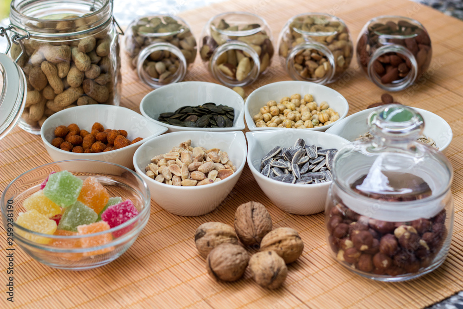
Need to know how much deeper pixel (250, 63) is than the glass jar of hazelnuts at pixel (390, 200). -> 11.7 in.
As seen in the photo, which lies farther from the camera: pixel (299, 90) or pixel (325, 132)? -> Pixel (299, 90).
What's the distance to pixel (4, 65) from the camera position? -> 28.0 in.
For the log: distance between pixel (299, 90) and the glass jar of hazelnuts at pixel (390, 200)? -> 11.3 in.
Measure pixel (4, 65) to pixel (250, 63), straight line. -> 12.6 in.
